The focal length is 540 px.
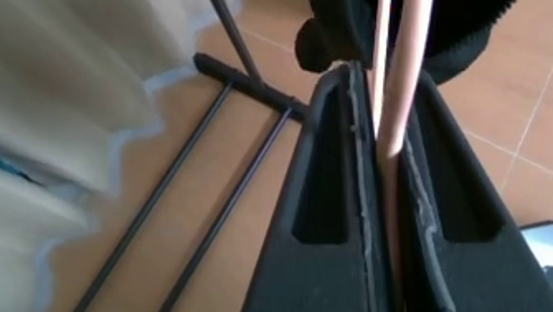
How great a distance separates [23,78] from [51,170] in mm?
214

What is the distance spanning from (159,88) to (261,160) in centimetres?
33.4

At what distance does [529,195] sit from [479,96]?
0.808 feet

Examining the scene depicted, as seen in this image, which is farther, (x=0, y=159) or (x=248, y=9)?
(x=248, y=9)

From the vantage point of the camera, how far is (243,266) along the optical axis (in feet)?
3.81

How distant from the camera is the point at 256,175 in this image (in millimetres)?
1220

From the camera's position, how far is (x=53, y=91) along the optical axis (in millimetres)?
1022

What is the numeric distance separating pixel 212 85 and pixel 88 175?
1.163 ft

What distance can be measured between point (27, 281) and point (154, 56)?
1.795 ft

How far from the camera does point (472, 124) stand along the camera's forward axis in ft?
3.79

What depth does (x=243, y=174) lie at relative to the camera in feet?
4.03

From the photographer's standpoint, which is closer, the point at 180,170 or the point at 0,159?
the point at 0,159

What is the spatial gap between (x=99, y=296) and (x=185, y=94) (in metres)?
0.49

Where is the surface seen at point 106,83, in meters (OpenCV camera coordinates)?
(-0.334, -0.147, 1.096)

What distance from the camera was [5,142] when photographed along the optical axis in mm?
936

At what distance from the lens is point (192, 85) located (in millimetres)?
1341

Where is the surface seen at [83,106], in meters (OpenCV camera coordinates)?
(-0.383, -0.102, 1.114)

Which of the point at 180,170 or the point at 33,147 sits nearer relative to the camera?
the point at 33,147

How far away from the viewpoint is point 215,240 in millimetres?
1194

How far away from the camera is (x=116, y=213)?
4.160 feet

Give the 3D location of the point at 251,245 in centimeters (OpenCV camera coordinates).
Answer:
(-4.7, 18.7, 117.3)
